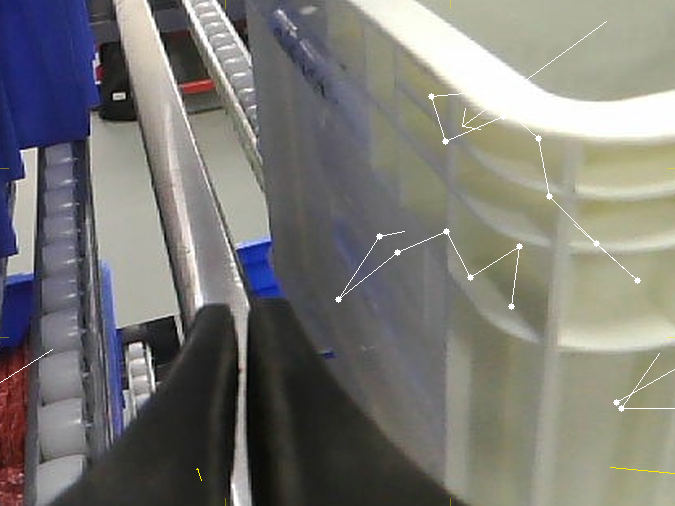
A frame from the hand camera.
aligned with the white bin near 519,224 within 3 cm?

No.

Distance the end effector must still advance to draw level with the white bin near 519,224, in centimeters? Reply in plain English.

Looks like 4.3 cm.

